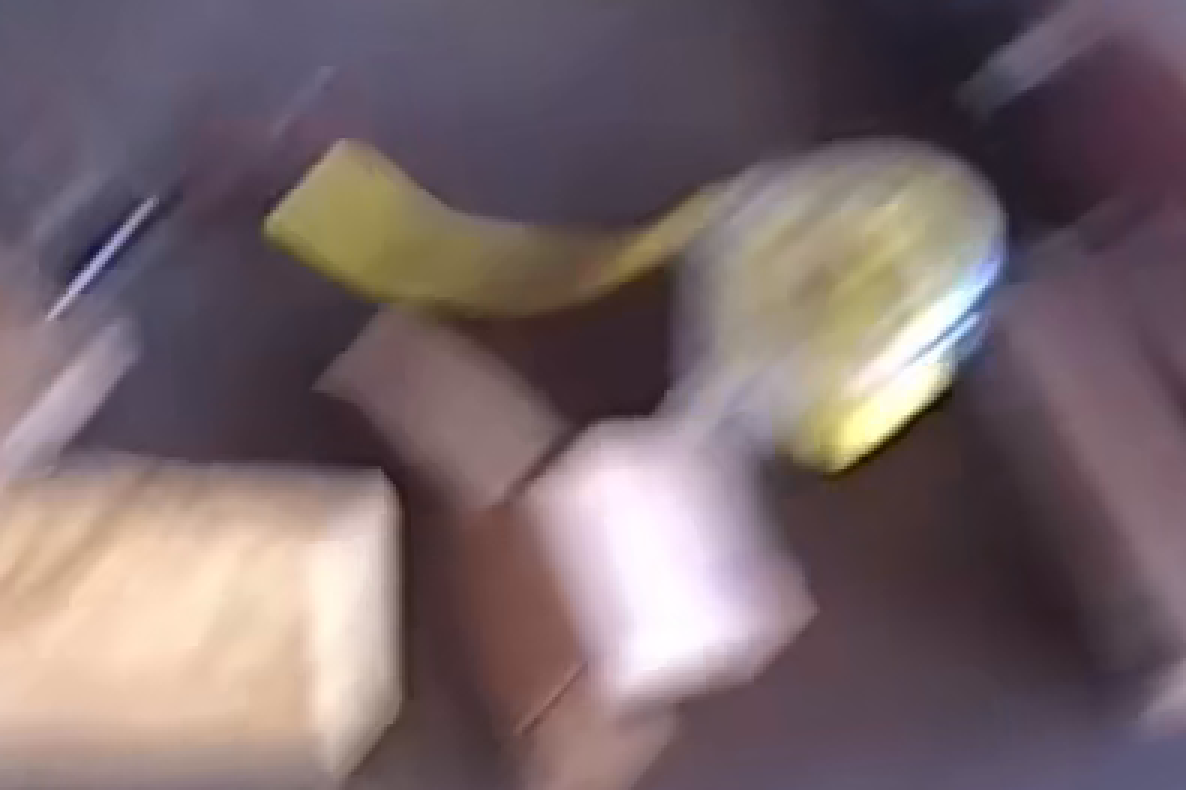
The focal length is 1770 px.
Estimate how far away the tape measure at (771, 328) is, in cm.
45.5
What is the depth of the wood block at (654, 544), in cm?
40.5
